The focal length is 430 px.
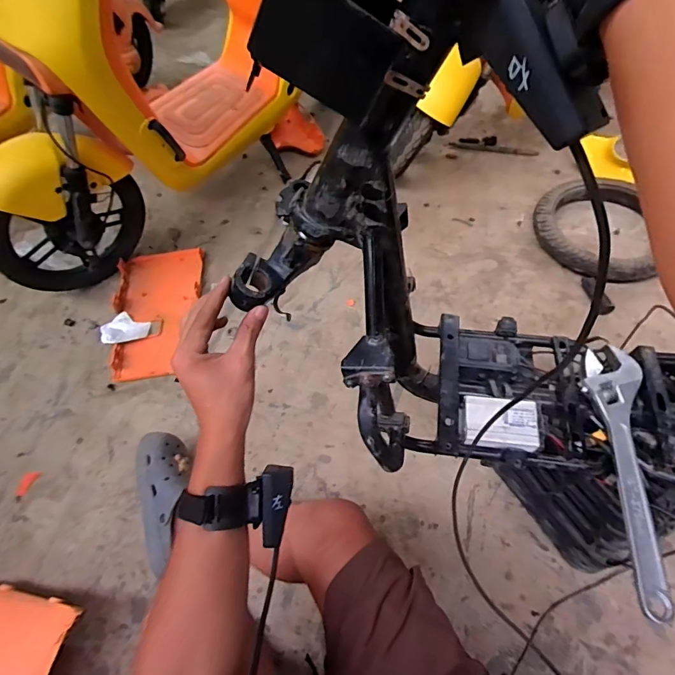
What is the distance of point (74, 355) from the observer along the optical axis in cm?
100.2

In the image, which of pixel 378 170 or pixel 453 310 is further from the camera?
pixel 453 310

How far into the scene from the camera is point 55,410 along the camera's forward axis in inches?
37.18

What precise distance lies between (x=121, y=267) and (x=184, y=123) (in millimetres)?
410

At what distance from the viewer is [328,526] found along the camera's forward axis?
0.529m

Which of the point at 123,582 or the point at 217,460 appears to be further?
the point at 123,582

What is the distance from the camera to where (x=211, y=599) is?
35.3 cm

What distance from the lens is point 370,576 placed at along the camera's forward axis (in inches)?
19.24

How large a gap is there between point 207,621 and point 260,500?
3.88 inches

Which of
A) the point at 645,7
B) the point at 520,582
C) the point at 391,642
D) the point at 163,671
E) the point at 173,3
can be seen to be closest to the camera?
the point at 645,7

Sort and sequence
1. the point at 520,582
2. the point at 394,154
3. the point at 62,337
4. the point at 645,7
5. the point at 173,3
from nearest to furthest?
the point at 645,7 < the point at 520,582 < the point at 62,337 < the point at 394,154 < the point at 173,3

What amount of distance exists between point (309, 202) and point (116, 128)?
26.34 inches

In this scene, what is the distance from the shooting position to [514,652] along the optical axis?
70.6 centimetres

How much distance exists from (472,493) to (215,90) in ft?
4.201

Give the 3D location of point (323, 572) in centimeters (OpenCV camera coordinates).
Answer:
(-1.7, 27.2, 50.0)

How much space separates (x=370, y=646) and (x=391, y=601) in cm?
4.6

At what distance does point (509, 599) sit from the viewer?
74.4cm

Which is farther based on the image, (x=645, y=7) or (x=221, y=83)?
(x=221, y=83)

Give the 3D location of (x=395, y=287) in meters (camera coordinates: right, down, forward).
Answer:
(0.063, -0.055, 0.471)

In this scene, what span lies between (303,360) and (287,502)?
0.647 metres

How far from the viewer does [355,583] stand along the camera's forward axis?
48.5 centimetres

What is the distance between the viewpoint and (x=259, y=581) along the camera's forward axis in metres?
0.774

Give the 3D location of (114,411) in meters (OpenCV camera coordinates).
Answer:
(-0.485, 0.160, 0.939)
